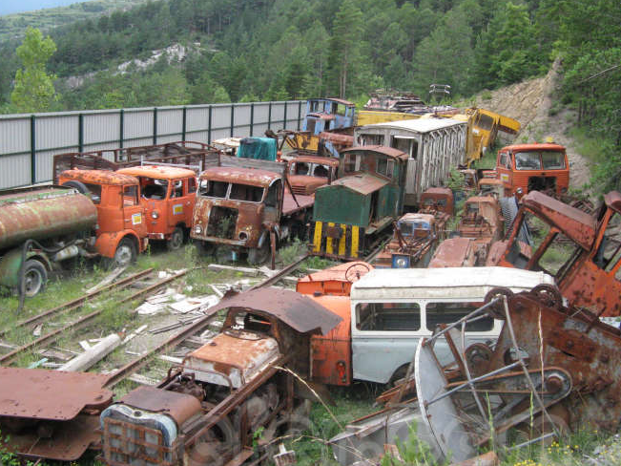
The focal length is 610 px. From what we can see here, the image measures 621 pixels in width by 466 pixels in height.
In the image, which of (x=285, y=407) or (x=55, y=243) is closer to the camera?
(x=285, y=407)

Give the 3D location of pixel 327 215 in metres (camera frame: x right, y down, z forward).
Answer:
(0.43, -0.44, 15.19)

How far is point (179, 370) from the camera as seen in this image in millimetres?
7116

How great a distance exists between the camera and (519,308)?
21.1 ft

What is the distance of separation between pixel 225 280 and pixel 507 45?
38.8 meters

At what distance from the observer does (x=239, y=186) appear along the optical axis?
15343 millimetres

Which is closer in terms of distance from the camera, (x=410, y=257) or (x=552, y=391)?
(x=552, y=391)

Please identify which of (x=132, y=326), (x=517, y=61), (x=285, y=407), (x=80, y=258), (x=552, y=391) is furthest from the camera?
(x=517, y=61)

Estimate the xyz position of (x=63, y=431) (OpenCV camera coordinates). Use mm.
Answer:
(-2932, 2352, 7276)

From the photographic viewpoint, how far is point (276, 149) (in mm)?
23007

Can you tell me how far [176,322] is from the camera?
37.9 ft

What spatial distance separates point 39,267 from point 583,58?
1165cm

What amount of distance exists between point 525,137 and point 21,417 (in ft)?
88.4

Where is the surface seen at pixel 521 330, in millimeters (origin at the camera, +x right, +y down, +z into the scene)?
(2277, 1056, 6467)

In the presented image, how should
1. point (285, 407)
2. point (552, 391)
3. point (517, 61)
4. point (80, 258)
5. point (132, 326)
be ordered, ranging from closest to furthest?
point (552, 391) → point (285, 407) → point (132, 326) → point (80, 258) → point (517, 61)

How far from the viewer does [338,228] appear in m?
15.1

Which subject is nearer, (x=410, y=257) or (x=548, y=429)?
(x=548, y=429)

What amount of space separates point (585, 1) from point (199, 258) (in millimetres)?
11814

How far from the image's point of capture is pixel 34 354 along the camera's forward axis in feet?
32.2

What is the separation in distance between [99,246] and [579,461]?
11.3 m

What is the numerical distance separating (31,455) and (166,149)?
1504 cm

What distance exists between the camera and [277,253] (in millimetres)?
15547

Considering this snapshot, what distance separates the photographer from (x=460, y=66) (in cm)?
6074
